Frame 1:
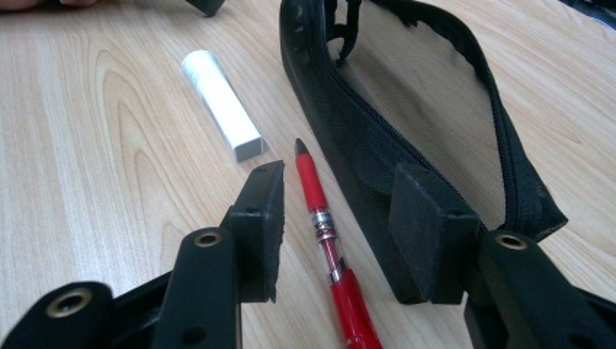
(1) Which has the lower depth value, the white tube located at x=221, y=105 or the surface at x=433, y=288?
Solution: The surface at x=433, y=288.
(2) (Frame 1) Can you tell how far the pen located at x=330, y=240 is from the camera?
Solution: 17.1 centimeters.
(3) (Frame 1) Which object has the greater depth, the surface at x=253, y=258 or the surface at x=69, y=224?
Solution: The surface at x=69, y=224.
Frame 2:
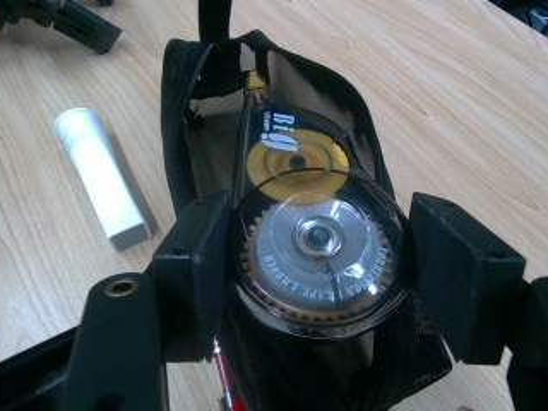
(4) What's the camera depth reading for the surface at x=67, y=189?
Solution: 21.9 centimeters.
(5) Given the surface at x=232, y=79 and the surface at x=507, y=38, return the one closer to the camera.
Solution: The surface at x=232, y=79.
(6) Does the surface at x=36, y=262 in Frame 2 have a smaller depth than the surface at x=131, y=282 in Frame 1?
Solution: No.
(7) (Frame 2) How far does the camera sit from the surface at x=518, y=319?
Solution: 7.0 centimeters.
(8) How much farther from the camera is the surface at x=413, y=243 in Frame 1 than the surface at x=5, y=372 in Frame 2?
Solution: 2.6 centimeters.
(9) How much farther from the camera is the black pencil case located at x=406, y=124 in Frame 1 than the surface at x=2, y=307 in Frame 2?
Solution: 5.7 centimeters.
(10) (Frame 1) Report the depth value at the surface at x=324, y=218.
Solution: 17.6 centimeters.
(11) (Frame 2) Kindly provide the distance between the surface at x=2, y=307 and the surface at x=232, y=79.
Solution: 17.2 centimeters.
